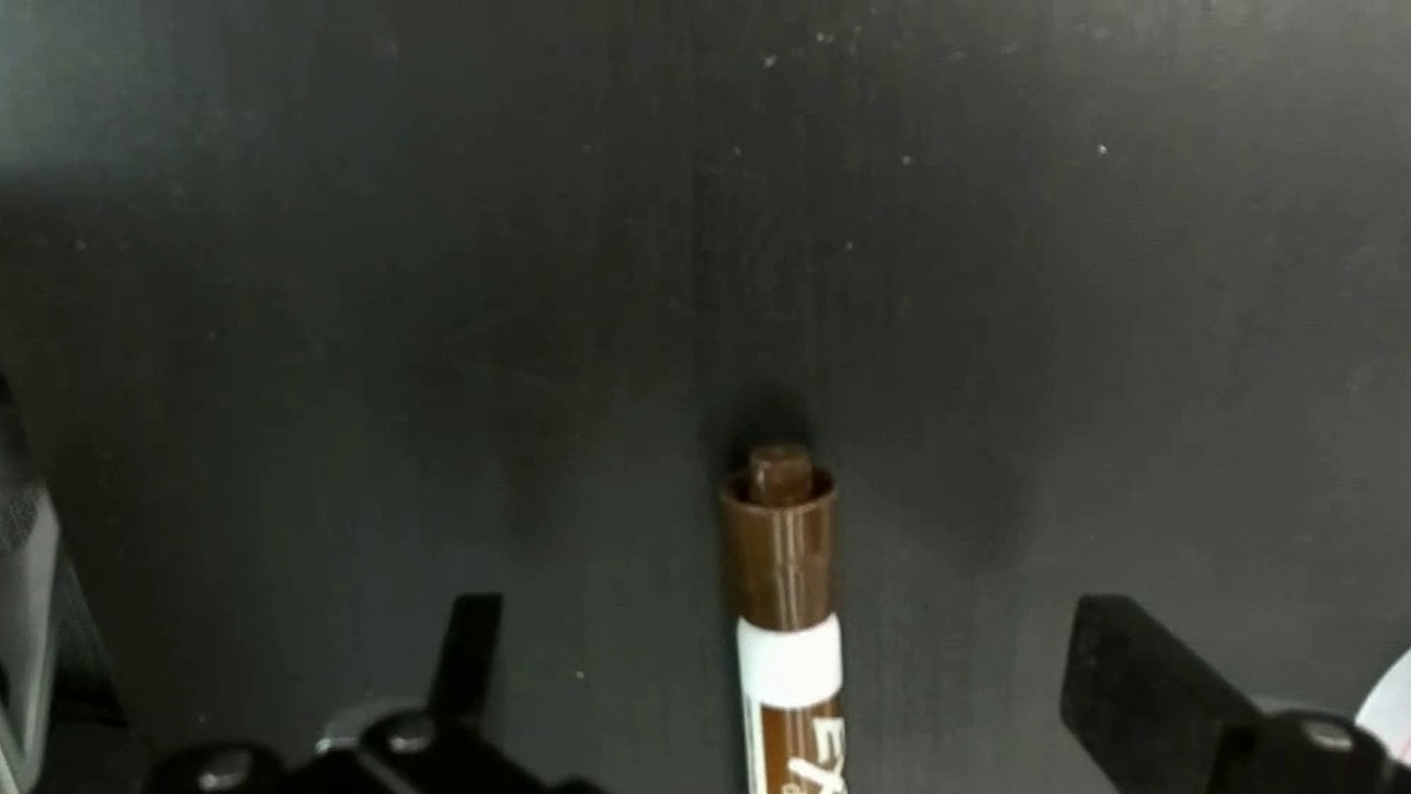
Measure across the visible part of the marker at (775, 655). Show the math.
Real span: about 1.8 cm
Edges: (739, 657), (841, 653)
Span in the image = sqrt((841 - 739)^2 + (657 - 653)^2) = 102 px
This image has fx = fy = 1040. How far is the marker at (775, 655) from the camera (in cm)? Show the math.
Distance = focal length * real span / span in the image = 1040 * 1.8 / 102 = 18.4 cm
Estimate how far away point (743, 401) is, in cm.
17.1
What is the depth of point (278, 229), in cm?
16.0
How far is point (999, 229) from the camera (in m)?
0.158
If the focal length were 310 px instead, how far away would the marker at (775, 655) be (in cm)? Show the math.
Distance = focal length * real span / span in the image = 310 * 1.8 / 102 = 5.5 cm
